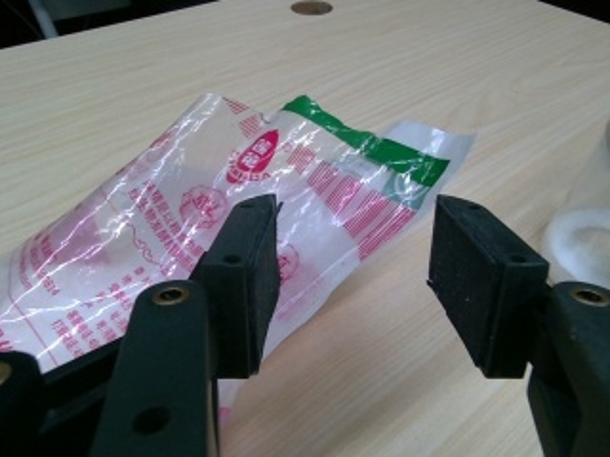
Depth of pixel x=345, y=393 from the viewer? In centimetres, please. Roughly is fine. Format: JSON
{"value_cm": 17}
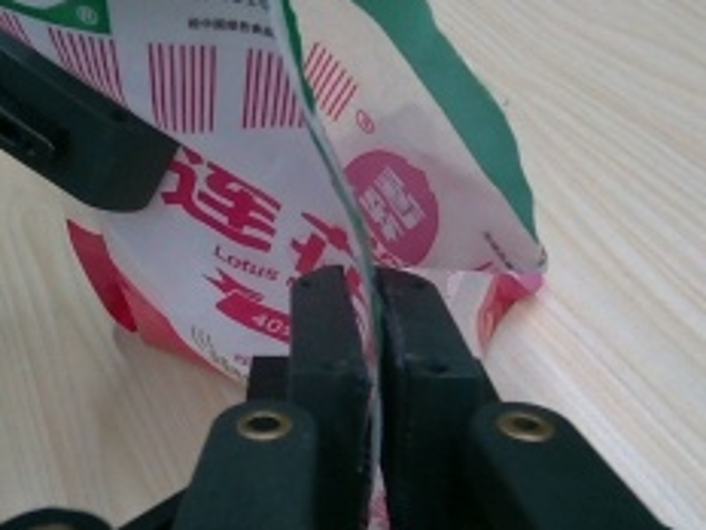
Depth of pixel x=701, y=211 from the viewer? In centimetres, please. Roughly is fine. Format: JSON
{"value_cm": 27}
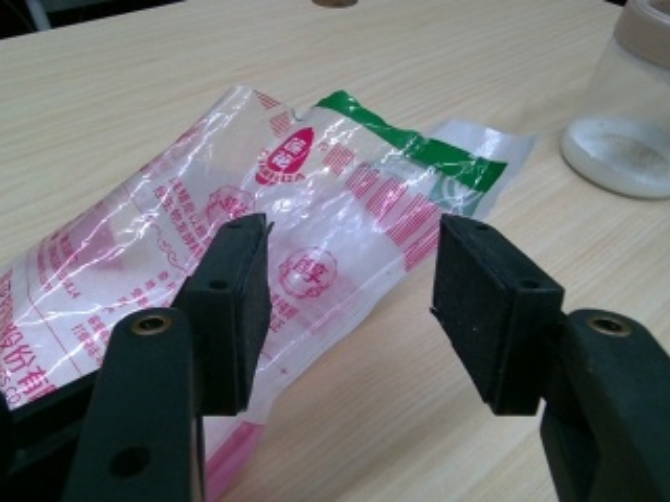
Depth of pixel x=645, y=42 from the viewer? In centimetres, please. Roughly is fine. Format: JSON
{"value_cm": 22}
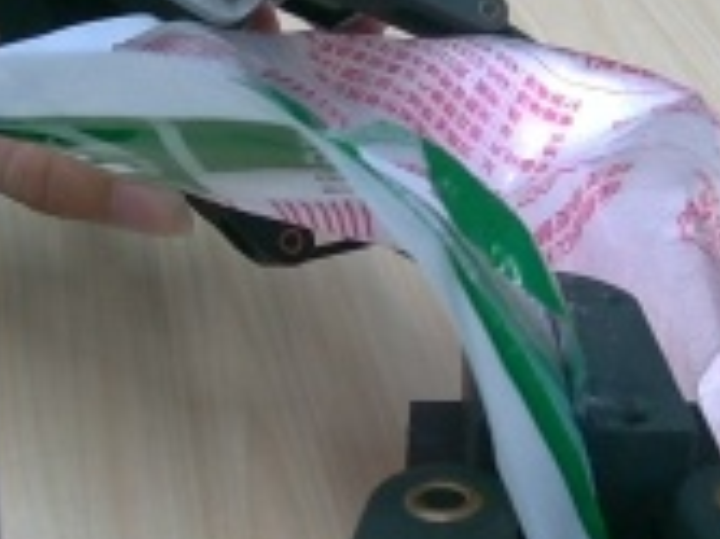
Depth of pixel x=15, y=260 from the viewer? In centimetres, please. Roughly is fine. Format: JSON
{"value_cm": 30}
